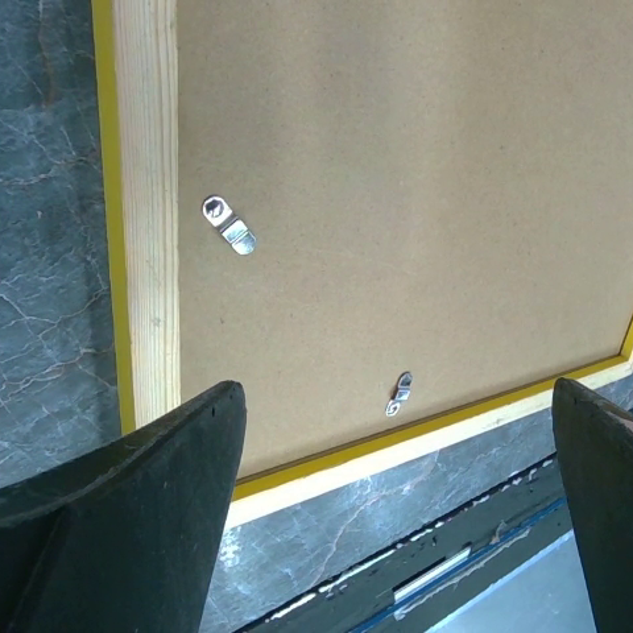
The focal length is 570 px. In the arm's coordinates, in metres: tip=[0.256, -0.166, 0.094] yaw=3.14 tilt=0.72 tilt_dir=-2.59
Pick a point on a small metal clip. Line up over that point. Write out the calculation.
Small metal clip: pixel (220, 216)
Where the gripper would land: (264, 281)
Offset right in the picture ≈ -0.011 m
Offset up in the picture ≈ 0.027 m
Picture right, in the arm's axes = (cos(yaw), sin(yaw)) = (cos(3.14), sin(3.14)) = (-1.000, 0.002)
Picture up, in the arm's axes = (-sin(yaw), cos(yaw)) = (-0.002, -1.000)
Move = offset right · picture right + offset up · picture up = -0.011 · (-1.000, 0.002) + 0.027 · (-0.002, -1.000) = (0.011, -0.027) m
Goal = tip + move = (0.256, -0.166) + (0.011, -0.027) = (0.267, -0.193) m
Distance to move = √(0.011² + (-0.027)²) = 0.029 m
Lined up already (within 0.02 m)? 0.029 ≥ 0.02, so no
